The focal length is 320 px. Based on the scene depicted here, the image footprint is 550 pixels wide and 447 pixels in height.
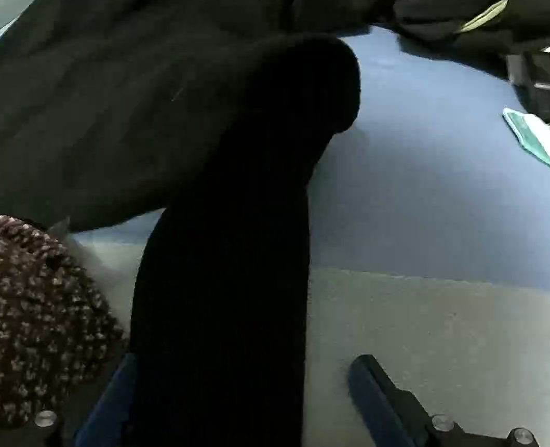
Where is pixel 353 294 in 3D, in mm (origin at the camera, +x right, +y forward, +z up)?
(36, 138, -31)

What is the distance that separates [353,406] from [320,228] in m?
0.083

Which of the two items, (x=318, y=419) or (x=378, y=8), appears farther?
(x=378, y=8)

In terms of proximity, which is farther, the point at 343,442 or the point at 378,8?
the point at 378,8

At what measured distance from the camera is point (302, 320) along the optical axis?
13.1cm

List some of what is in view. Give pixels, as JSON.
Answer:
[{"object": "pale green sofa", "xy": [444, 196]}, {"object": "black knit garment", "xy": [112, 77]}]

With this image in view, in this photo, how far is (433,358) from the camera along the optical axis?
0.122 meters

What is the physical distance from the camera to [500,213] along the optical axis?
0.518 ft

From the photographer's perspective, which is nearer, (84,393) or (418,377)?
(84,393)

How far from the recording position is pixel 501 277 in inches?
5.45

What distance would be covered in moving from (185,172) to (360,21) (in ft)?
0.709

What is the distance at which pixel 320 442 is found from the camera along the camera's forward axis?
0.349 ft

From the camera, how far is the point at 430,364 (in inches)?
4.74

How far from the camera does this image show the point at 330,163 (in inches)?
6.86

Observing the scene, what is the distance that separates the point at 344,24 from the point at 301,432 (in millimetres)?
294

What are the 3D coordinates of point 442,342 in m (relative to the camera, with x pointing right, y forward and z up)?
(0.079, 0.125, -0.051)

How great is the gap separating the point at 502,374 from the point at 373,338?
0.241 feet

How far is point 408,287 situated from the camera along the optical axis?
0.456 feet
